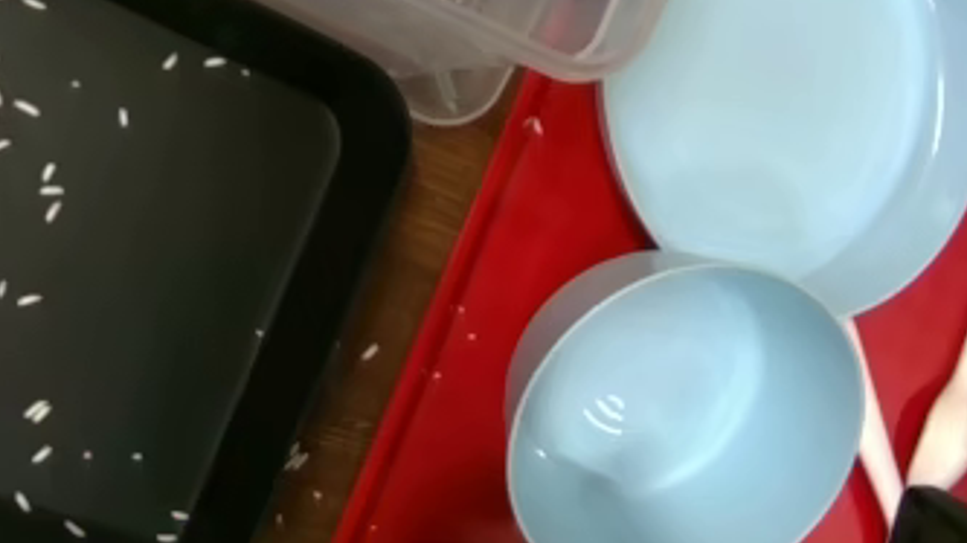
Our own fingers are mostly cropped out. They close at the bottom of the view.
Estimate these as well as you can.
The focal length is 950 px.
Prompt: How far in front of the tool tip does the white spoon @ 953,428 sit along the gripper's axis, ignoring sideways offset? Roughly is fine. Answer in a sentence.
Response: The remaining forward travel before the fingers are even with the white spoon @ 953,428 is 25 cm.

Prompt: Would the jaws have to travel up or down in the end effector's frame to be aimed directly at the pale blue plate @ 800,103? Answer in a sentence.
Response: In gripper coordinates, pointing straight at the pale blue plate @ 800,103 requires the gripper to move down.

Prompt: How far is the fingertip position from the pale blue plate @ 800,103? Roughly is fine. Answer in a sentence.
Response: The gap from the gripper tips to the pale blue plate @ 800,103 is around 32 cm.

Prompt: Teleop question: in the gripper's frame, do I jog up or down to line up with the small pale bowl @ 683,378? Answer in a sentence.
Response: To aim directly at the small pale bowl @ 683,378, the end effector must shift, in its own frame, down.

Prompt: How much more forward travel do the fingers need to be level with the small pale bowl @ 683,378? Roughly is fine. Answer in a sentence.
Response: Projected onto the approach axis, the distance from the fingertips to the small pale bowl @ 683,378 comes to 21 cm.

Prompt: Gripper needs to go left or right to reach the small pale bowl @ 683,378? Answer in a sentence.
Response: Relative to the gripper, the small pale bowl @ 683,378 is on the right.

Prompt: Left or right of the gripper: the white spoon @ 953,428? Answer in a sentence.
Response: Relative to my fingers, the white spoon @ 953,428 is on my right.

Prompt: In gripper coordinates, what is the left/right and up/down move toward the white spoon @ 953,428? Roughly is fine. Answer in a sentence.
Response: To line the gripper up with the white spoon @ 953,428 in its own frame, it should move 22 cm right and 19 cm down.

